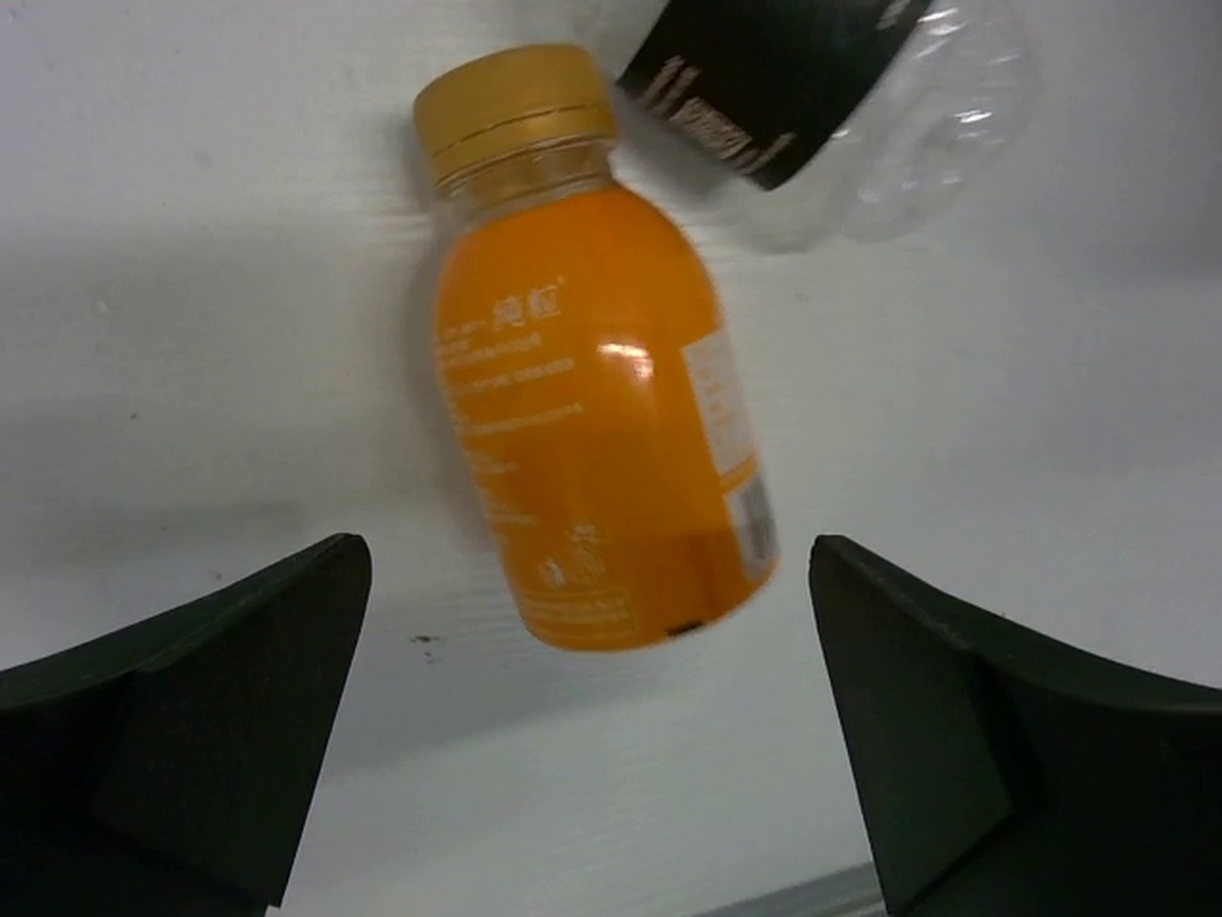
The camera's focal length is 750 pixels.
0.047 meters of clearance, enough for the orange bottle @ (592, 440)? True or false?
False.
Longest visible extent of the orange bottle @ (592, 440)? [meters] Digits only.
0.116
